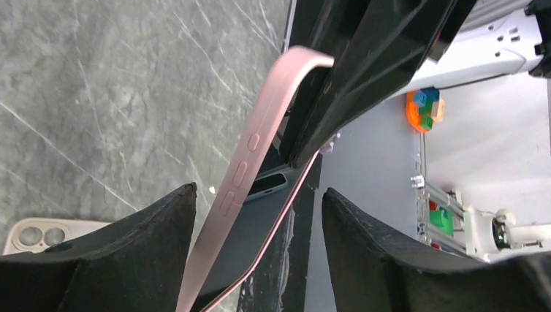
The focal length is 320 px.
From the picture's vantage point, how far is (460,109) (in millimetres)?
1232

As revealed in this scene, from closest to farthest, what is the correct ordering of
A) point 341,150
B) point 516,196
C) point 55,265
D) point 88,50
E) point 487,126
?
point 55,265 < point 88,50 < point 341,150 < point 487,126 < point 516,196

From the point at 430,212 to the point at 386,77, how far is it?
0.805 m

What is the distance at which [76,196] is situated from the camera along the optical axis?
11.94 inches

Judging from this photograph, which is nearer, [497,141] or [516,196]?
[497,141]

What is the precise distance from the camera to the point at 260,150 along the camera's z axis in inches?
4.29

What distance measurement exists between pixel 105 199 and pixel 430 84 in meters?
0.415

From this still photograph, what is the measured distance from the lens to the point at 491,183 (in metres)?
2.020

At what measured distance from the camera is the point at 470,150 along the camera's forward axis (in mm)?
1575

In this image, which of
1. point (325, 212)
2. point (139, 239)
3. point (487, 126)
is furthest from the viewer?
point (487, 126)

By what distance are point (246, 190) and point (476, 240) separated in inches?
40.36

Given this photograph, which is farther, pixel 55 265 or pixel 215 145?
pixel 215 145

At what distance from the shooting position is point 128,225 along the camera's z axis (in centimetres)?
9.4

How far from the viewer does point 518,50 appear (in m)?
0.357

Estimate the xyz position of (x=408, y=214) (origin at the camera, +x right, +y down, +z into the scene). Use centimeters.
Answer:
(32.1, 14.1, 76.5)

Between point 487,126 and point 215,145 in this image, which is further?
point 487,126

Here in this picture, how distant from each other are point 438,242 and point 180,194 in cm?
86.4

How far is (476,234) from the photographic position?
92.4 centimetres

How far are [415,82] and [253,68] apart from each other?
243 mm

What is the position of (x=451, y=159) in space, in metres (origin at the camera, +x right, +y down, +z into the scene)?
(0.941, 0.020, 1.690)

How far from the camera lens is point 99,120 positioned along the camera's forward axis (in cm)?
33.2

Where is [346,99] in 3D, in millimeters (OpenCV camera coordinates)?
(31, -25, 137)

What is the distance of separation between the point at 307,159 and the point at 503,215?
1.043 metres
